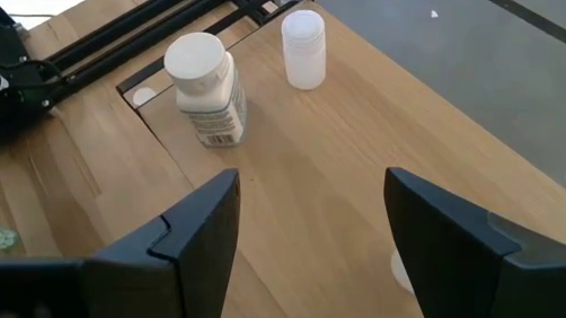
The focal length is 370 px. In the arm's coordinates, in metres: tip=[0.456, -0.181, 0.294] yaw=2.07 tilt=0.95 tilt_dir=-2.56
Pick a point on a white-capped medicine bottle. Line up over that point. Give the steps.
White-capped medicine bottle: pixel (200, 64)
Spot straight below the gripper: (328, 278)
Error right in the picture ≈ -0.070 m
Error up in the picture ≈ 0.111 m
Picture right, in the arm's axes = (cos(yaw), sin(yaw)) = (cos(2.07), sin(2.07)) = (-0.479, 0.878)
Picture up, in the arm's axes = (-sin(yaw), cos(yaw)) = (-0.878, -0.479)
Move = error right × picture right + error up × picture up = -0.070 × (-0.479, 0.878) + 0.111 × (-0.878, -0.479) = (-0.064, -0.115) m
New position = tip + move = (0.456, -0.181) + (-0.064, -0.115) = (0.392, -0.296) m
Length of the move = √((-0.064)² + (-0.115)²) = 0.132 m
Already lined up (within 0.02 m)? 0.132 ≥ 0.02, so no
